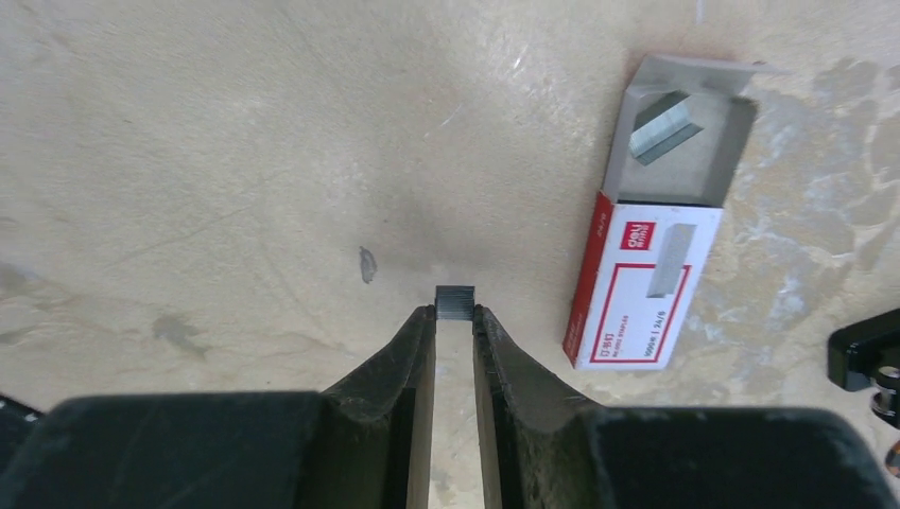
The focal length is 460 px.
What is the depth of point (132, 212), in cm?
14.8
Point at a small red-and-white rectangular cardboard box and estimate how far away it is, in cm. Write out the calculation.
Position in the image: (660, 198)
Edge pixels: (593, 368), (710, 59)
Size in the image = √((710 − 593)² + (368 − 59)²) = 330 px
Actual size ≈ 10.8 cm
Depth = focal length × actual size / size in the image = 460 × 10.8 / 330 = 15.1 cm
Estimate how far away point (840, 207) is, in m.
0.165
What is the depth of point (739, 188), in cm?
15.8
